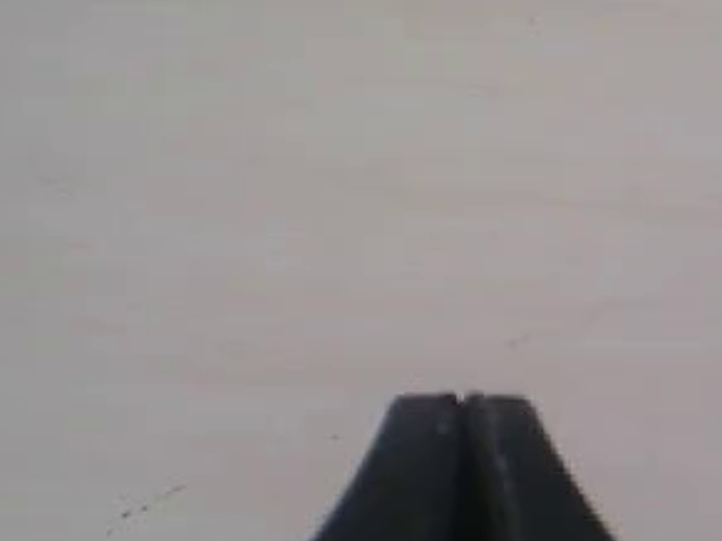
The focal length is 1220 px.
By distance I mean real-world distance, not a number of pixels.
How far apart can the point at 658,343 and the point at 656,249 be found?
4.6 cm

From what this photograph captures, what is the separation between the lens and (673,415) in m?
0.35

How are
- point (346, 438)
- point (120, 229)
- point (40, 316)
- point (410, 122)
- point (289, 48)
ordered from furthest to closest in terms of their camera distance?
point (289, 48), point (410, 122), point (120, 229), point (40, 316), point (346, 438)

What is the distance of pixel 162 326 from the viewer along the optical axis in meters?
0.39

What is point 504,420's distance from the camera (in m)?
0.11

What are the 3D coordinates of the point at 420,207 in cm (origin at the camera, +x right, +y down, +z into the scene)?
(2.1, -2.2, 43.0)

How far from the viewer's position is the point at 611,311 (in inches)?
15.21

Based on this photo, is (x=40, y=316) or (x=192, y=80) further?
(x=192, y=80)

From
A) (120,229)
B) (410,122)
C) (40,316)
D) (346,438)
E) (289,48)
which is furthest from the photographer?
(289,48)

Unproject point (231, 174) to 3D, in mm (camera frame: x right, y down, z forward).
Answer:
(-47, -35, 447)

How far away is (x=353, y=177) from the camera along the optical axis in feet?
1.46

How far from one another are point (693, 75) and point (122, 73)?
9.27 inches

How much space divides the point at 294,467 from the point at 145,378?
2.24 inches

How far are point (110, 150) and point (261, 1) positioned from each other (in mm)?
128

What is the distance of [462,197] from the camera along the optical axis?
434 mm

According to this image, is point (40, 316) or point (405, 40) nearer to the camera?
point (40, 316)

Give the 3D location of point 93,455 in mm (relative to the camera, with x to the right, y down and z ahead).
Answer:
(-73, 50, 348)

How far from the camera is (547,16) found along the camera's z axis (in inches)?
21.17

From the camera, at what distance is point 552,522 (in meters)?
0.09

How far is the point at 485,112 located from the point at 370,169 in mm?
60

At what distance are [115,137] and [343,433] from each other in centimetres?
17.5

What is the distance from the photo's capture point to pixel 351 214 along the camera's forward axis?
428 millimetres
